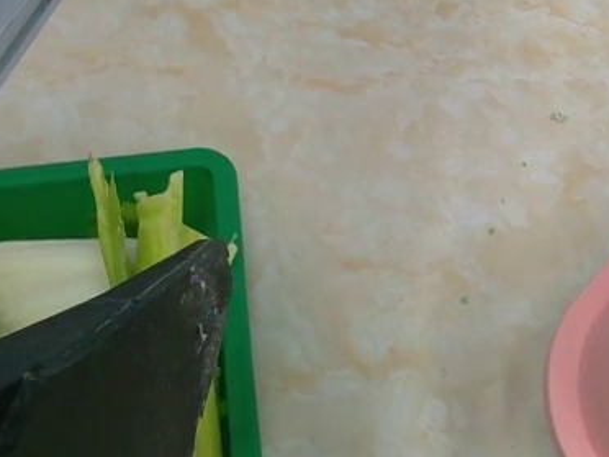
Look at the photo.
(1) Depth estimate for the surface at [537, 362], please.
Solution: 0.369 meters
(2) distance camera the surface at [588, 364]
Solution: 0.275 meters
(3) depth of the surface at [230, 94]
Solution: 0.464 meters
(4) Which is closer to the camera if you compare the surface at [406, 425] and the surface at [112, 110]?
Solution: The surface at [406, 425]
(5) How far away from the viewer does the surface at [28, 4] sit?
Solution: 0.568 meters
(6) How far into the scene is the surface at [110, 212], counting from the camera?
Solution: 0.305 meters
